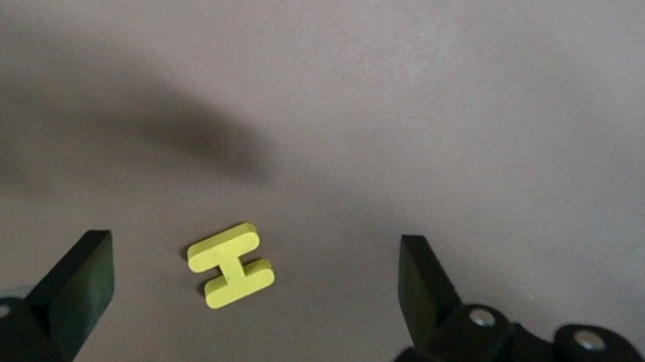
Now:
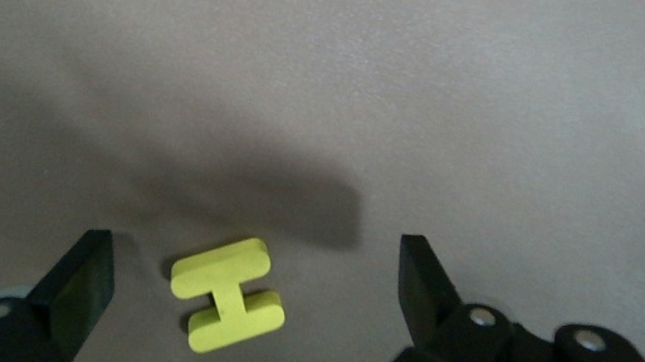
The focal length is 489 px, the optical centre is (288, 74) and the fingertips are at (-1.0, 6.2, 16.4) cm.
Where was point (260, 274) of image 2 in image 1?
[253, 248]
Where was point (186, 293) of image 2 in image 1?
[199, 268]
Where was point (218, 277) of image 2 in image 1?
[222, 254]
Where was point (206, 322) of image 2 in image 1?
[218, 286]
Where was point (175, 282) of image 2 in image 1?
[190, 261]
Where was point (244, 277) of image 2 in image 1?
[241, 252]
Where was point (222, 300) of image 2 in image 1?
[227, 270]
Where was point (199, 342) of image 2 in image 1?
[214, 301]
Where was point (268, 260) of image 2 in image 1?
[258, 239]
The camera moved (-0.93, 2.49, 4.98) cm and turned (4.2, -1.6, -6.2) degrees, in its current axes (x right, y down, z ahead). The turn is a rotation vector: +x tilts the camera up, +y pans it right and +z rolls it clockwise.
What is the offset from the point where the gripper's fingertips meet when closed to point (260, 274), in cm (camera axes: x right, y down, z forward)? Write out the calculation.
Match in image 1: (253, 248)
Lens distortion: small
Corrected for the turn = (253, 248) rotated by (-4.2, 1.6, 6.2) degrees = (245, 285)
Shift in x = 245 - 260 = -15 px
Pixels from centre = 245 - 288 = -43 px
Depth = (focal length · move right - pixels from centre · move ahead) / shift = (489 · (-0.93) - (-43) · 4.98) / (-15) = (-454.77 - (-214.14)) / (-15) = -240.63 / (-15) = 16.0 cm
Right of the camera = (x - centre x) · depth / focal length = (260 - 288) · 16.0 / 489 = -0.9 cm
Down from the camera = (y - centre y) · depth / focal length = (274 - 74) · 16.0 / 489 = 6.5 cm
Offset = (right, down, depth) - fingertips = (-0.9, 6.5, 16.0) - (-1.0, 6.2, 16.4) = (0.1, 0.3, -0.4) cm
Is that point where the fingertips would close? yes
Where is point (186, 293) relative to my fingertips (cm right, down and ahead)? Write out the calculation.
Match in image 1: (199, 268)
Lens distortion: small
Corrected for the turn = (199, 268) rotated by (-4.2, 1.6, 6.2) degrees = (188, 299)
Shift in y = 299 - 293 = 6 px, too small to triangulate
Depth by eye ≈ 15.0 cm
Right of the camera = (x - centre x) · depth / focal length = (186 - 288) · 15.0 / 489 = -3.1 cm
Down from the camera = (y - centre y) · depth / focal length = (293 - 74) · 15.0 / 489 = 6.7 cm
Offset = (right, down, depth) - fingertips = (-3.1, 6.7, 15.0) - (-1.0, 6.2, 16.4) = (-2.1, 0.5, -1.4) cm
Is that point where the fingertips would close? maybe
